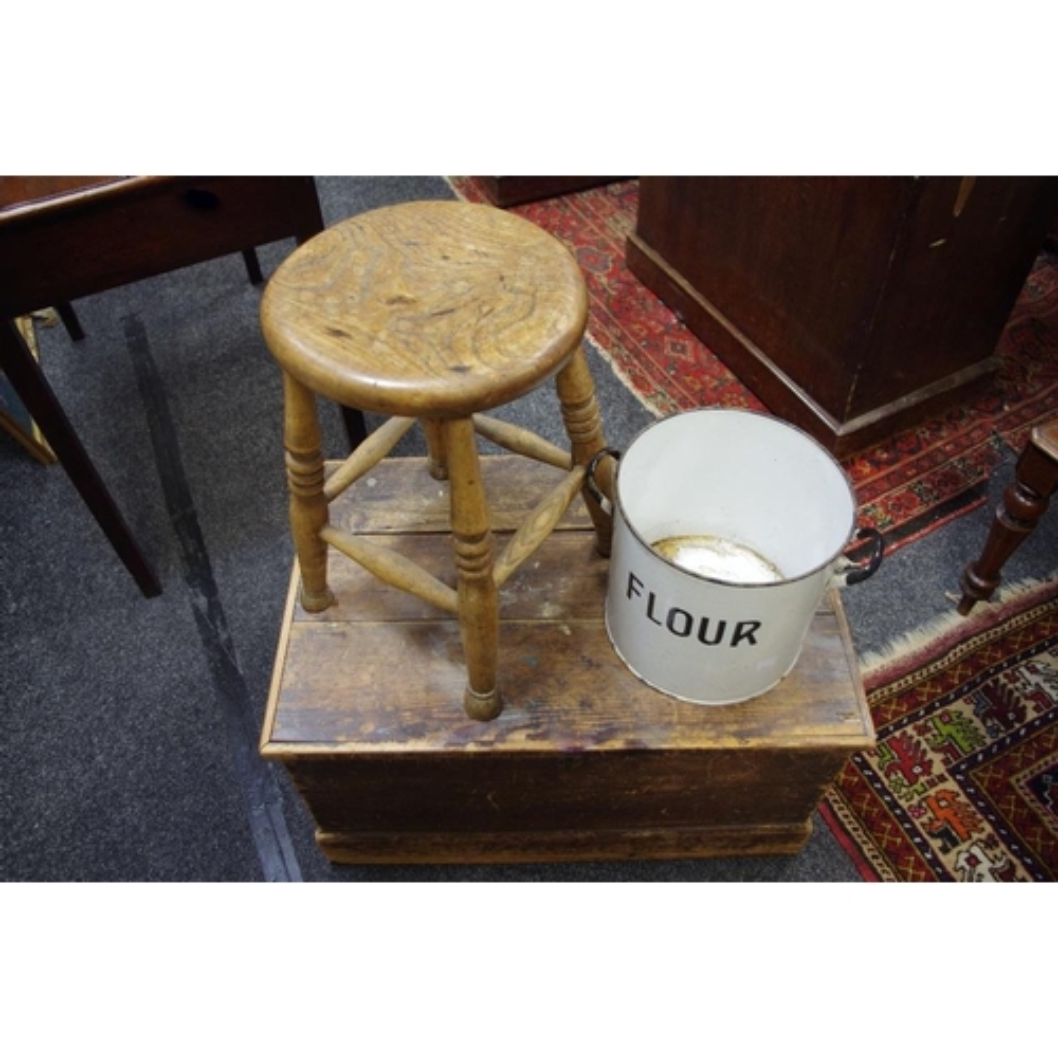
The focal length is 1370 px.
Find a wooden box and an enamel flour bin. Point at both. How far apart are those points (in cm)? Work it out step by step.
Wooden box: at (551, 716), depth: about 159.3 cm
Enamel flour bin: at (724, 551), depth: about 170.7 cm
Offset in the image plane: about 28.9 cm
Depth offset = 170.7 - 159.3 = 11.4 cm
Distance = sqrt(offset in the image plane^2 + depth offset^2) = sqrt(28.9^2 + 11.4^2) = 31.1 cm
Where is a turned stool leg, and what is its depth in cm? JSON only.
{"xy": [472, 570], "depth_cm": 143.9}
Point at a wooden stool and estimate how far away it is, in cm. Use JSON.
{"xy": [434, 371], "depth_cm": 131.4}
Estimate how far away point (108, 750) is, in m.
1.95
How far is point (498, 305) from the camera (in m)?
1.38
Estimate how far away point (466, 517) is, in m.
1.40
